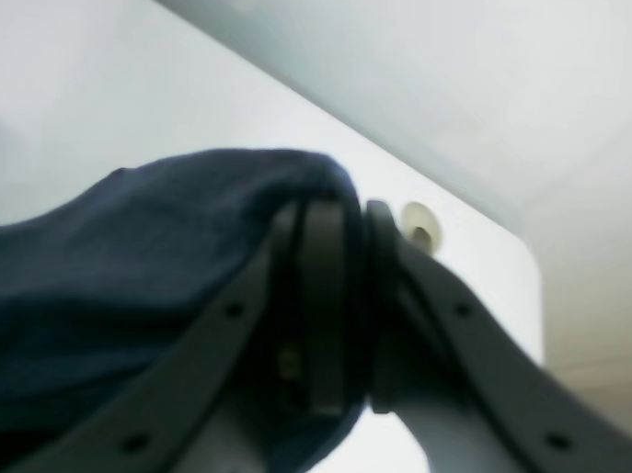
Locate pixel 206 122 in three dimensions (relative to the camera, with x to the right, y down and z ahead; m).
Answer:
(-0.102, -0.106, 0.488)

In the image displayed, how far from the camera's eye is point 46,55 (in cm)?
43.5

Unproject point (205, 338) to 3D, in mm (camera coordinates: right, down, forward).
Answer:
(-17, 16, 79)

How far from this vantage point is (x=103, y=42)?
46.5cm

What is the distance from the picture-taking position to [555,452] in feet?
0.178

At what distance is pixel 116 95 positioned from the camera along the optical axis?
17.78 inches

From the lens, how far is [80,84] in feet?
1.442

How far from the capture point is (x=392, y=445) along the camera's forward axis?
474 mm

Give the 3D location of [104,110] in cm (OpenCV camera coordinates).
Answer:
(-17.6, -10.5, 44.1)

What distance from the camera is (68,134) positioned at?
0.417 meters

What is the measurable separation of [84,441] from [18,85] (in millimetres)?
430

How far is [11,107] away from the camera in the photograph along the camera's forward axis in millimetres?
404

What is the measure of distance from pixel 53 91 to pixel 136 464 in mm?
439

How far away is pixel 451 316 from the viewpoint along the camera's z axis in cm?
8.1
